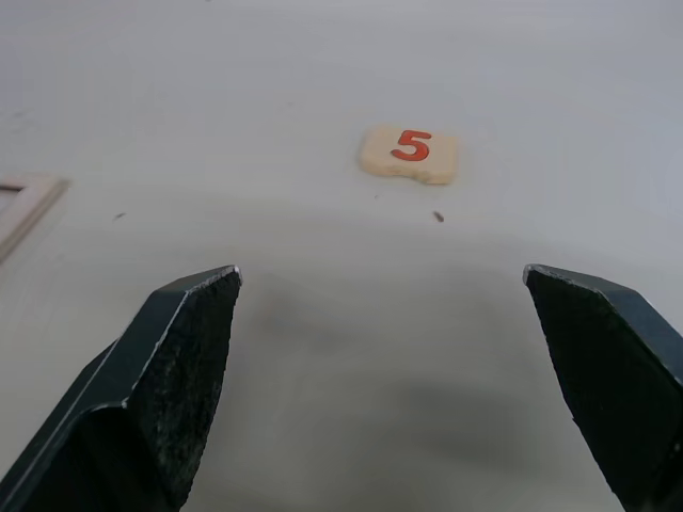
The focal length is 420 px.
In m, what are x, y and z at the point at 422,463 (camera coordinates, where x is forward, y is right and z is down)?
(0.085, 0.016, 0.043)

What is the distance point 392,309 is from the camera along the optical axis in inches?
4.45

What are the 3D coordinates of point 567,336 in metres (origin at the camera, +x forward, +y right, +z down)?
(0.082, 0.044, 0.016)

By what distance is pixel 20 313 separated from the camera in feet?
0.37

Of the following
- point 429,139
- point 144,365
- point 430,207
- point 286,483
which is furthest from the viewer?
point 429,139

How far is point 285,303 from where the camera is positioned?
4.51 inches

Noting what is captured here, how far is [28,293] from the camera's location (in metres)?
0.12

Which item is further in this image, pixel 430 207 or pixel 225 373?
pixel 430 207

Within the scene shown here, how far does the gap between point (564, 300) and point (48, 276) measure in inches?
5.39

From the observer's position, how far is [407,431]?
91mm

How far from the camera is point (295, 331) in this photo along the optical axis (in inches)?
4.29

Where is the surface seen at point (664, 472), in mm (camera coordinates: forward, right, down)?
(60, 47, 31)

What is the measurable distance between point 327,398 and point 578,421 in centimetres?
5.2

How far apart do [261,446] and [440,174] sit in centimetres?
11.1

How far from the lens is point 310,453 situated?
89 millimetres

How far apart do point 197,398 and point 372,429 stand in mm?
40

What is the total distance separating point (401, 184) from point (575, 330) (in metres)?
0.09

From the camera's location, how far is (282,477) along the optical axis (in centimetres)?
8.5

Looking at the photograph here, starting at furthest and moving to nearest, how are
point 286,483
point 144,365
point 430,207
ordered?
point 430,207 > point 286,483 > point 144,365

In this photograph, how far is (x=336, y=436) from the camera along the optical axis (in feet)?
0.30

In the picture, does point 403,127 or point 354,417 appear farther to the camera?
point 403,127

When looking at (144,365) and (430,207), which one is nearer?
(144,365)

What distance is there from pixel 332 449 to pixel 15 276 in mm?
106
